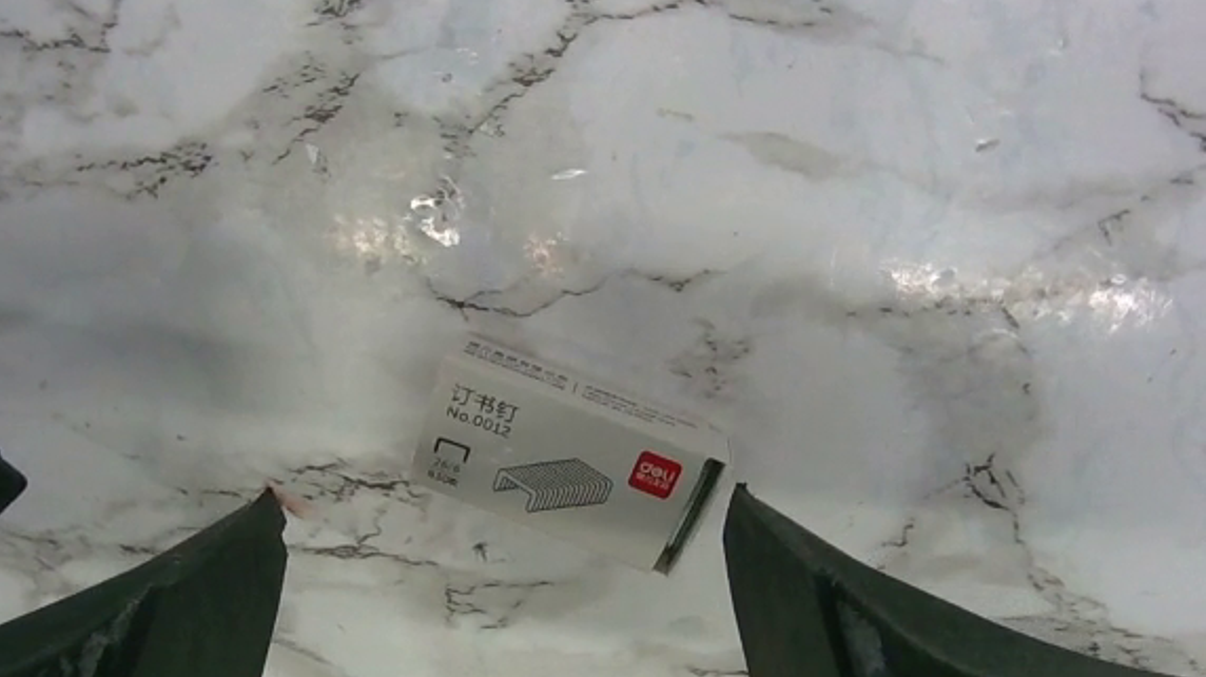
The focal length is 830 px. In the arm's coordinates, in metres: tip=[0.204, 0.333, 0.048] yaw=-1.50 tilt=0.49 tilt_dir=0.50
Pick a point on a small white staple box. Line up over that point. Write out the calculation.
Small white staple box: pixel (534, 441)
Where the gripper would land: (526, 474)
Error right in the image ≈ 0.003 m
Error up in the image ≈ 0.008 m
Image right, in the arm's axes = (cos(yaw), sin(yaw)) = (cos(-1.50), sin(-1.50)) = (0.071, -0.997)
Image up, in the arm's axes = (-sin(yaw), cos(yaw)) = (0.997, 0.071)
Move = error right × image right + error up × image up = 0.003 × (0.071, -0.997) + 0.008 × (0.997, 0.071) = (0.008, -0.002) m
Goal = tip + move = (0.204, 0.333) + (0.008, -0.002) = (0.212, 0.331) m
Distance to move = √(0.008² + (-0.002)²) = 0.008 m
Lined up before moving (within 0.02 m)? 0.008 < 0.02, so yes
